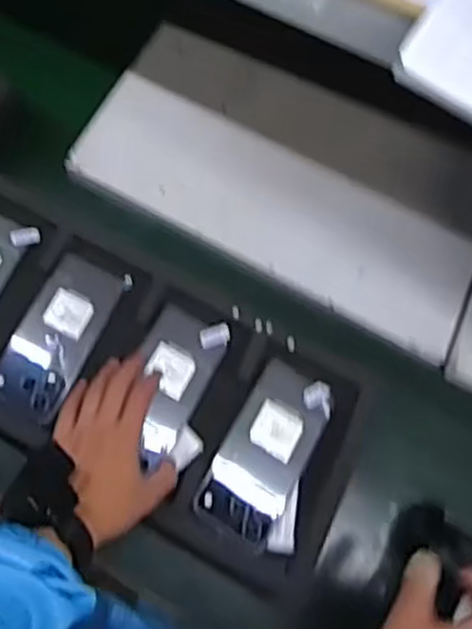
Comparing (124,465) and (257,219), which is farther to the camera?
(257,219)

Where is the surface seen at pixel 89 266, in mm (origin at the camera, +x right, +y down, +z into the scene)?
(-148, -52, 683)

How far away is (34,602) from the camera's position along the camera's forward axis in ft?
1.574

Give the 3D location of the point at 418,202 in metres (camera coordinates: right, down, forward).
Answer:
(0.204, -0.134, 0.799)

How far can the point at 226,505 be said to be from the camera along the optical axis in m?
0.669

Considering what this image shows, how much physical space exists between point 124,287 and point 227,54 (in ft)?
1.066

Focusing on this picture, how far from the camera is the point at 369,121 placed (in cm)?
80.5

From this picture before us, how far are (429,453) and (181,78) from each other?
1.587 ft

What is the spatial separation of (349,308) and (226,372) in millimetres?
164

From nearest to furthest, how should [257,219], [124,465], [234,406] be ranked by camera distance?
[124,465], [234,406], [257,219]

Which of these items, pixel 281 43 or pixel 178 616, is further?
pixel 281 43

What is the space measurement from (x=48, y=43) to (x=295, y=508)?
54.3 cm

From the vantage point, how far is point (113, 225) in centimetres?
70.2

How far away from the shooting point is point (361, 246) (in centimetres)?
77.6

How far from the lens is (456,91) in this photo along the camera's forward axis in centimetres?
41.4

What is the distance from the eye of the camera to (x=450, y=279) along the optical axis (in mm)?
783

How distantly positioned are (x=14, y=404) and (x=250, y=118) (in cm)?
41.9

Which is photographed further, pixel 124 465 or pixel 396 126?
pixel 396 126

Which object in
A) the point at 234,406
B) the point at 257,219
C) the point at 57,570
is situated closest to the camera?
the point at 57,570

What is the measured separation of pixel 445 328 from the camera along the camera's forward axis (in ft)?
2.527

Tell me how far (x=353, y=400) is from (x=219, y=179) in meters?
0.265

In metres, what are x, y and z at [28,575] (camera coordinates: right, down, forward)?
(-0.138, 0.164, 0.480)

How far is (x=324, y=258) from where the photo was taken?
770 millimetres
